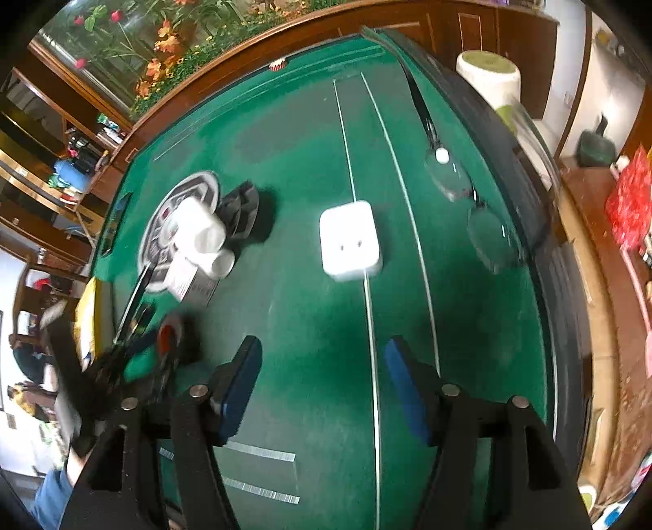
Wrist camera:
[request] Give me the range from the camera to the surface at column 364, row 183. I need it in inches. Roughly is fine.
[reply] Around 8 in.
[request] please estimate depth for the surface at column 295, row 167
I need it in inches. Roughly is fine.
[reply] The surface at column 295, row 167 sits about 10 in away.
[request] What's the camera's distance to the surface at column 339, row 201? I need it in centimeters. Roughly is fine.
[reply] Maybe 22 cm.
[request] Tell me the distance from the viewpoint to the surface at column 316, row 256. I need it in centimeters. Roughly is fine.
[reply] The surface at column 316, row 256 sits about 21 cm away.
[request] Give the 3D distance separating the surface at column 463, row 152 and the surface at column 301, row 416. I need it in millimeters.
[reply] Approximately 262 mm.
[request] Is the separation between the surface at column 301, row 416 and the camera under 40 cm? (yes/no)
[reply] yes
